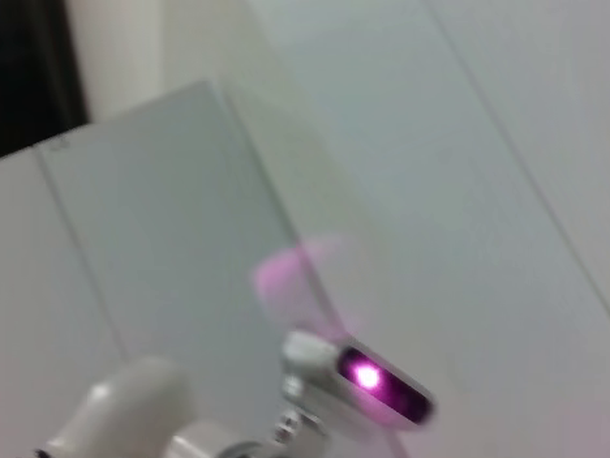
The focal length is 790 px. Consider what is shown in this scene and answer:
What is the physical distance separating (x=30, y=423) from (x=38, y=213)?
1.184 feet

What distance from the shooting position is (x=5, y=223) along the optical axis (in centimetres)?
139.2

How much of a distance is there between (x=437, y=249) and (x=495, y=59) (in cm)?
28.0

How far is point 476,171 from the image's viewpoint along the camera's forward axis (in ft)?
2.485

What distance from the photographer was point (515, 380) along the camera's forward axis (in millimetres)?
834

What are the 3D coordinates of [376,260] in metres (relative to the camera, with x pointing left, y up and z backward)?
(-0.097, -0.043, -1.074)

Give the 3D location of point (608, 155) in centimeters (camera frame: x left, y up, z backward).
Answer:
(-22.2, 5.4, -58.2)

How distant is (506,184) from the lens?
72.0cm

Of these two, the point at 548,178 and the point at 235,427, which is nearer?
the point at 548,178

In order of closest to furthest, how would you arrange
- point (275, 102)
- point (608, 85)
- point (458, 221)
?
1. point (608, 85)
2. point (458, 221)
3. point (275, 102)

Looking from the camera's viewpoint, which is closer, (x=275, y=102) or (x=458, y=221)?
(x=458, y=221)

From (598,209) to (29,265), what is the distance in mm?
1040

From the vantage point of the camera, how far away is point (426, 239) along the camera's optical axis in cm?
90.7

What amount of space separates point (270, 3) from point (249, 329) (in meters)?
0.553

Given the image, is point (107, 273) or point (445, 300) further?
point (107, 273)

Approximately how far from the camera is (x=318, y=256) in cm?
129.3

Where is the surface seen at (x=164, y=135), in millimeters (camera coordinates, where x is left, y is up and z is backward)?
(260, 174, -1464)

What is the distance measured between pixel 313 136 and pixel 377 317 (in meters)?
0.278

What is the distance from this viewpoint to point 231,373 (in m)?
1.339

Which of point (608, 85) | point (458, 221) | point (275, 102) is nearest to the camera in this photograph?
point (608, 85)

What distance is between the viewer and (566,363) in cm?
73.2

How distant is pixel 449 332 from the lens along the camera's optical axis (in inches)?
36.96

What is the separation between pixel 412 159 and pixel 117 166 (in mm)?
733
